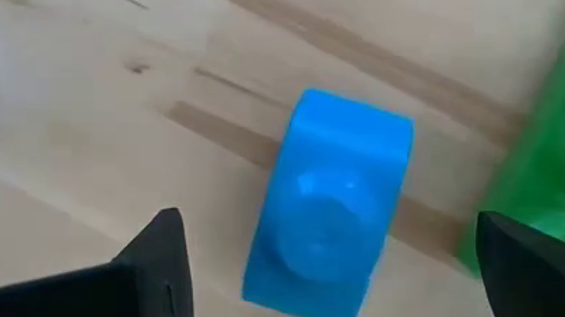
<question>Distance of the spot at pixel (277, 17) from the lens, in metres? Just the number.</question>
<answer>0.149</answer>
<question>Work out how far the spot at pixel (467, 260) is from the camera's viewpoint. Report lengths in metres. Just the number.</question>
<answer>0.140</answer>
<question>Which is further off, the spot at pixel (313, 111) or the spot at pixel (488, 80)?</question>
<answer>spot at pixel (488, 80)</answer>
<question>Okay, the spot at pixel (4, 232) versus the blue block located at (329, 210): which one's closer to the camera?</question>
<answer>blue block located at (329, 210)</answer>
